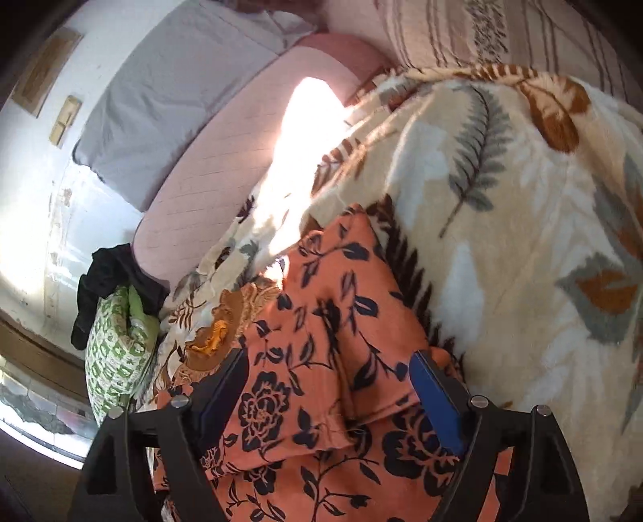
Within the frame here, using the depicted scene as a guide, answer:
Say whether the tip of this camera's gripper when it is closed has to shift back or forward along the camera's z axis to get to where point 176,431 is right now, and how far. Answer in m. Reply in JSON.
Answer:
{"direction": "back", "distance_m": 0.074}

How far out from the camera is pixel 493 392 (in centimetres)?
11.7

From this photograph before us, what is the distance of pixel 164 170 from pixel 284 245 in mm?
427

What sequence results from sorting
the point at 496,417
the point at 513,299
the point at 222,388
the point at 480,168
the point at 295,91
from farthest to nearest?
the point at 295,91 → the point at 480,168 → the point at 513,299 → the point at 222,388 → the point at 496,417

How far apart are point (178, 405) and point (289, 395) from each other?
0.13m

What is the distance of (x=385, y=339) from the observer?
16.0 centimetres

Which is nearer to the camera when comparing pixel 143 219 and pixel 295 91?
pixel 295 91

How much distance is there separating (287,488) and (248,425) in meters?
0.07

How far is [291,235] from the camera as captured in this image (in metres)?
0.33

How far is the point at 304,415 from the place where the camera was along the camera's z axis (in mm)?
161

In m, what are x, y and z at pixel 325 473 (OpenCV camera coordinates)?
(0.000, 0.142, 0.142)

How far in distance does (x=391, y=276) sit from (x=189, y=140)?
559mm

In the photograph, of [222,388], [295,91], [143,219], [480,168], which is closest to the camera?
[222,388]

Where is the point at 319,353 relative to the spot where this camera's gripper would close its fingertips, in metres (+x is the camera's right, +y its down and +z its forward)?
(-0.006, 0.018, 0.054)

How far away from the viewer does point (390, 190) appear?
238 millimetres

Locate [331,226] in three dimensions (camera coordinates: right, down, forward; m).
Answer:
(0.005, -0.054, 0.239)

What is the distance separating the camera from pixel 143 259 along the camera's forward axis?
1.555 ft

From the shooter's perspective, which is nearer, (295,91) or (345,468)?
(345,468)

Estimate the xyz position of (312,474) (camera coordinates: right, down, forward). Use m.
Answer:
(-0.010, 0.148, 0.147)

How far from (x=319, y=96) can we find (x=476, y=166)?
0.34 m

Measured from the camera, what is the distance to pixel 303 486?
144 millimetres

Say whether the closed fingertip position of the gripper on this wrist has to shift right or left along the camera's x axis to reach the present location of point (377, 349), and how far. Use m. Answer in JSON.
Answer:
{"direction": "right", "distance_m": 0.033}

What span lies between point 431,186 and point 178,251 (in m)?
0.50

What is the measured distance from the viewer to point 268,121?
0.39 m

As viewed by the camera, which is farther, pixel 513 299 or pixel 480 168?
pixel 480 168

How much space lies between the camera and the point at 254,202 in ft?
1.42

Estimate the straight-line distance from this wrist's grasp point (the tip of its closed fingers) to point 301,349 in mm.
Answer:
76
